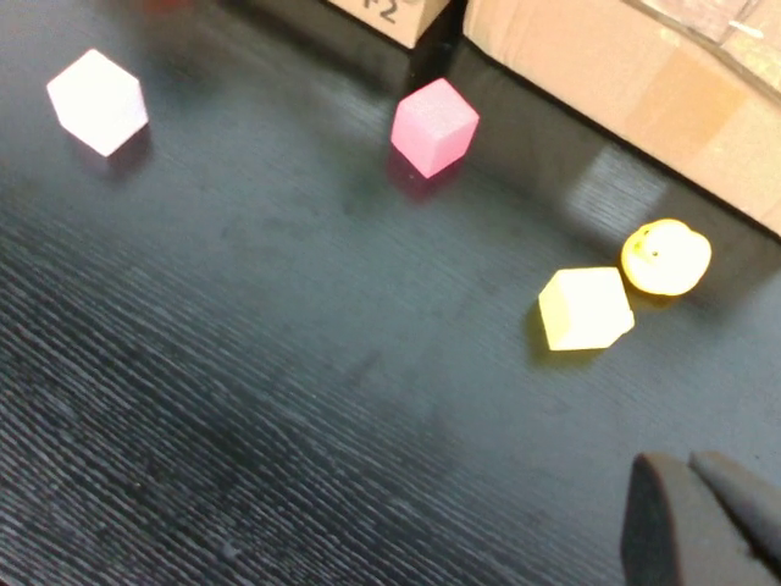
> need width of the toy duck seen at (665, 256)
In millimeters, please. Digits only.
48
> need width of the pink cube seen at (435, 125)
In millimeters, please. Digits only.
50
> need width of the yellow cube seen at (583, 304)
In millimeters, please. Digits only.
50
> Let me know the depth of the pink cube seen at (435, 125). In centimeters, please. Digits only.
44.6
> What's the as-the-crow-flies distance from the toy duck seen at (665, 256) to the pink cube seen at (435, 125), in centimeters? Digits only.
15.8
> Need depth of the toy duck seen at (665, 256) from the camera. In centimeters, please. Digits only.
44.0
